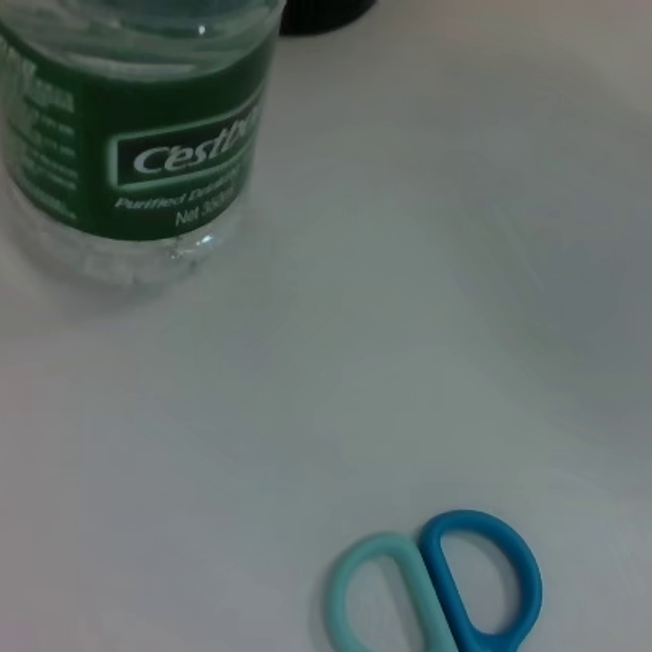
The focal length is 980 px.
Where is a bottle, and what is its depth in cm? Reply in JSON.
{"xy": [128, 100], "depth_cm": 18.5}
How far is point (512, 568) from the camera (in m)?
0.239
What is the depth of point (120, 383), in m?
0.240
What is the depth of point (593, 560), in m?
0.245
